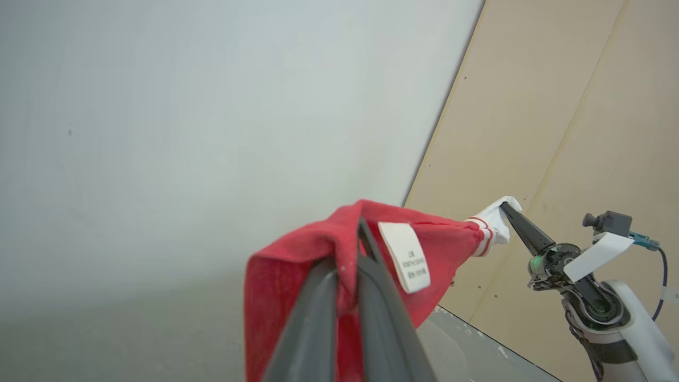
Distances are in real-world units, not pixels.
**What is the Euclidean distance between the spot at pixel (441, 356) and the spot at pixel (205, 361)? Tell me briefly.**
It's about 19.5 inches.

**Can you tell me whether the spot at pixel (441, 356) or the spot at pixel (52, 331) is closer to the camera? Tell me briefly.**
The spot at pixel (52, 331), I think.

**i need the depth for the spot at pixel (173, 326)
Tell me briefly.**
It's about 15.8 inches away.

